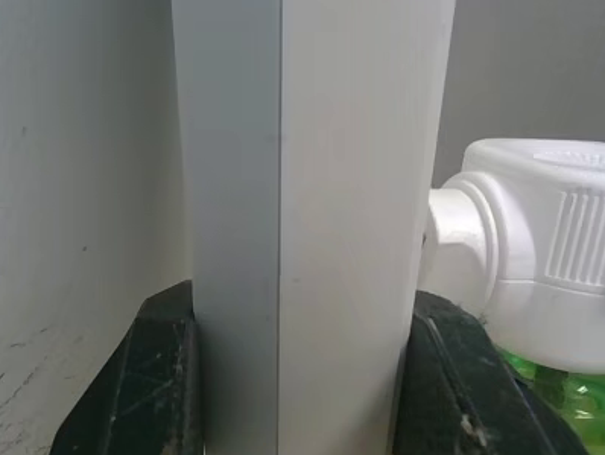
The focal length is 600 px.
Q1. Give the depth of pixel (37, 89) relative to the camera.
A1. 8.6 cm.

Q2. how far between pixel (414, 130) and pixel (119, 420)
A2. 4.5 cm.

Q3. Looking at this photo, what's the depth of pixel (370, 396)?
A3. 7.9 cm.

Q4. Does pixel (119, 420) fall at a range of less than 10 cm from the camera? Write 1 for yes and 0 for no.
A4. 1

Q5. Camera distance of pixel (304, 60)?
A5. 6.1 cm.

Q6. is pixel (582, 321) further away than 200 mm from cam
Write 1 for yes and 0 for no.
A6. 0

